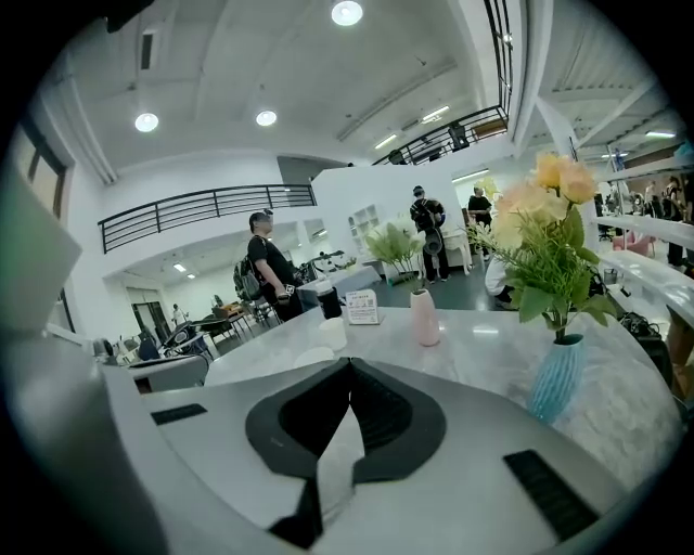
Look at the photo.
Prompt: Say the depth of the point at 292,237. (Unit: metres) Number only.
Response: 4.80

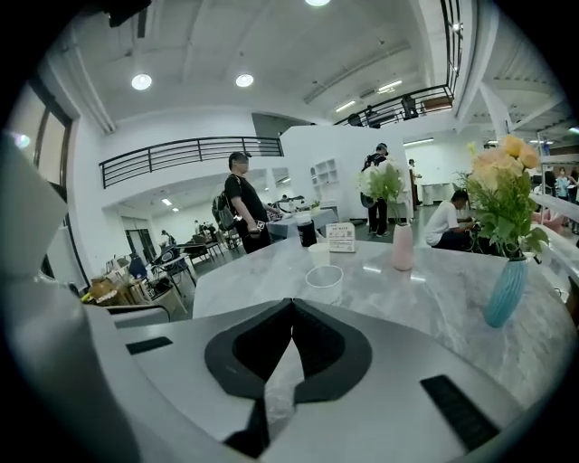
Prompt: Say the depth of the point at 242,134. (Unit: metres) Number only.
Response: 3.94

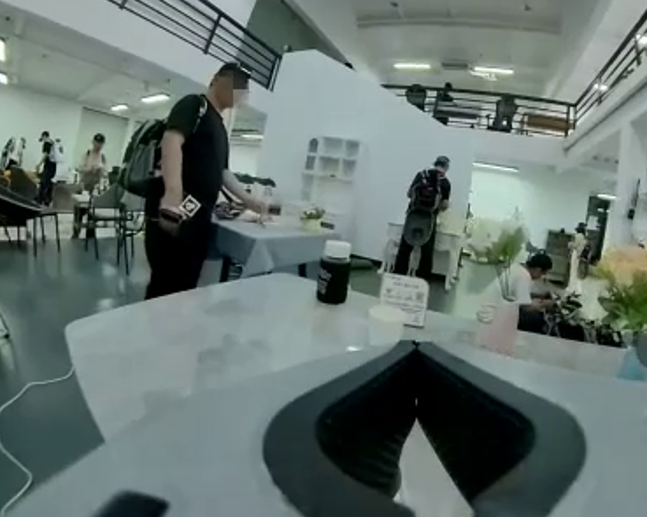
Prompt: Say the depth of the point at 395,221. (Unit: metres) Number only.
Response: 3.67

